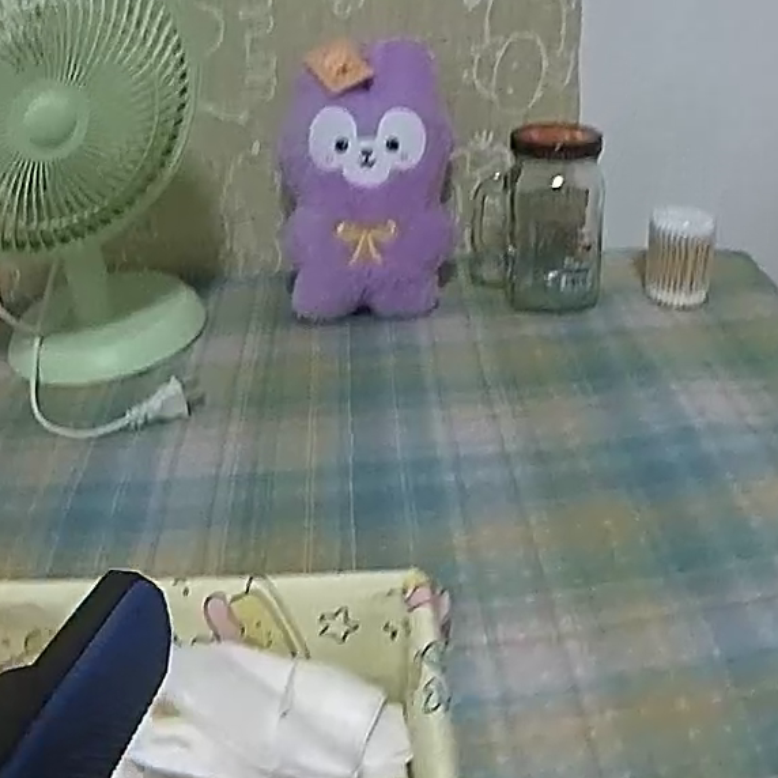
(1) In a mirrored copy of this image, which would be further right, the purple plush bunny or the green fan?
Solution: The green fan
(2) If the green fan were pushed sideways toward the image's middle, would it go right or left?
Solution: Right
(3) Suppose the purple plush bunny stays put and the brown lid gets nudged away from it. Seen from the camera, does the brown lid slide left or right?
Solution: Right
